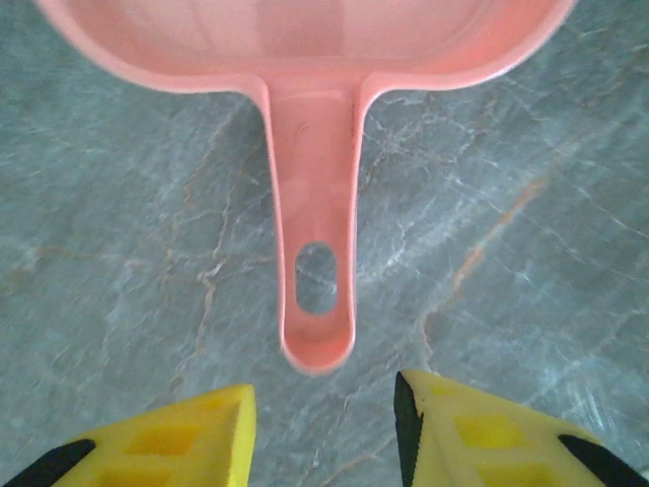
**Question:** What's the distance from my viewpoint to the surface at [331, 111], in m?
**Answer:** 0.109

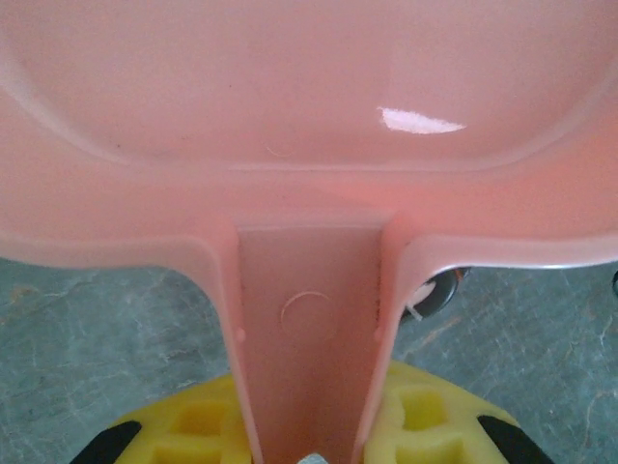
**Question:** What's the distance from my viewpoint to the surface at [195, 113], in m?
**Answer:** 0.077

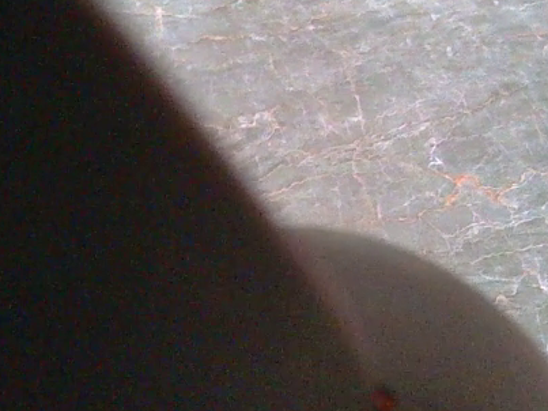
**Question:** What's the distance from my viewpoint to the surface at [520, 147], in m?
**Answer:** 0.357

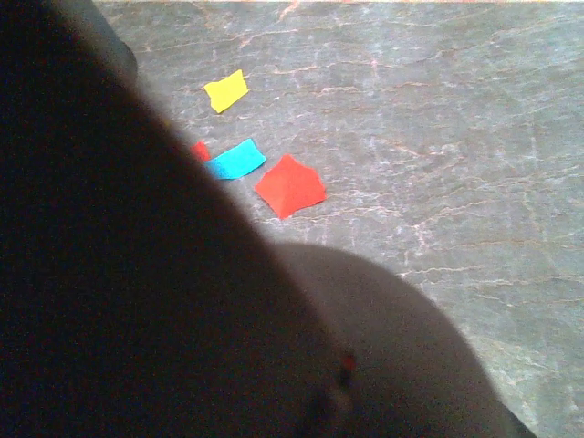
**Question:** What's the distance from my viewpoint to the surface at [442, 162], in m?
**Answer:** 0.316

